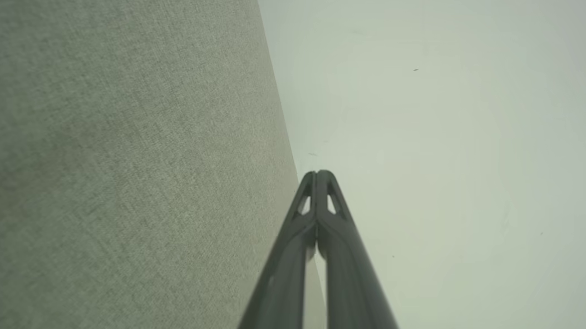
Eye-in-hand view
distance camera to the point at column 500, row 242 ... 59.3 centimeters
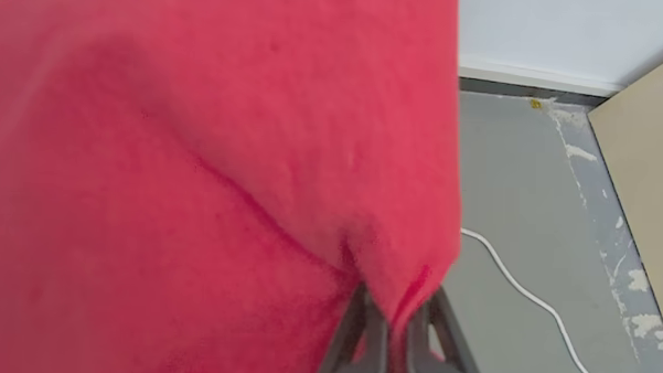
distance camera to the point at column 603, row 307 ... 80.5 centimeters
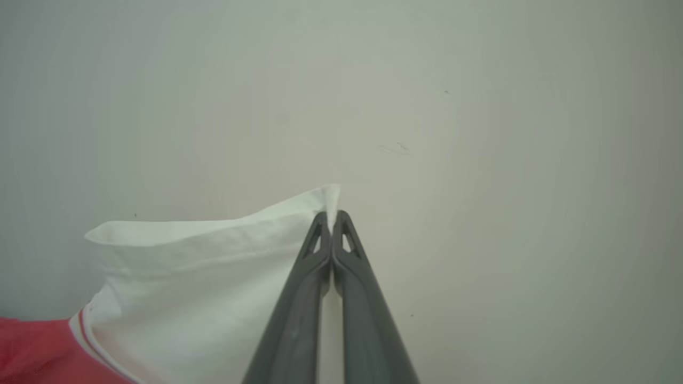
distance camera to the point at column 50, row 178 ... 47.2 centimeters
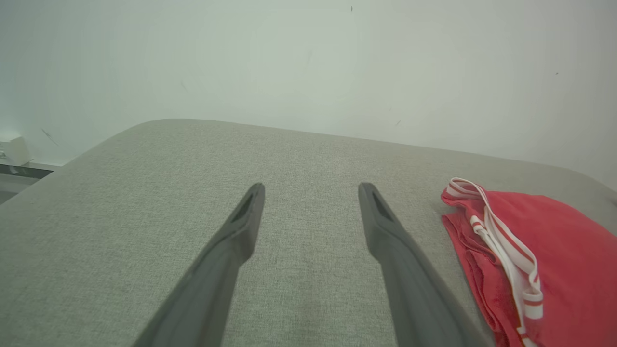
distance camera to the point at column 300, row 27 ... 53.5 centimeters
